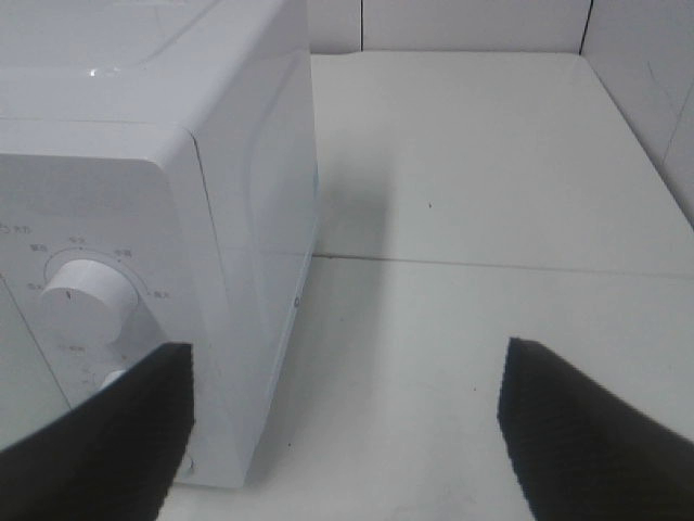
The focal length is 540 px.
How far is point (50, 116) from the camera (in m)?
0.236
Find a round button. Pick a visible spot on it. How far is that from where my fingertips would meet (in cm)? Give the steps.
Where the fingertips would meet: pixel (347, 380), depth ≈ 12.0 cm
Round button: pixel (88, 299), depth ≈ 22.9 cm
Forward = object depth − fingertip depth = 22.9 − 12.0 = 10.9 cm
Right of the fingertips ≈ -10.9 cm
Down from the fingertips ≈ -0.6 cm
Total distance = √(forward² + right² + down²) = √(10.9² + (-10.9)² + (-0.6)²) = 15.4 cm
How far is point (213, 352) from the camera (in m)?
0.270
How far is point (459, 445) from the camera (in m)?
0.383
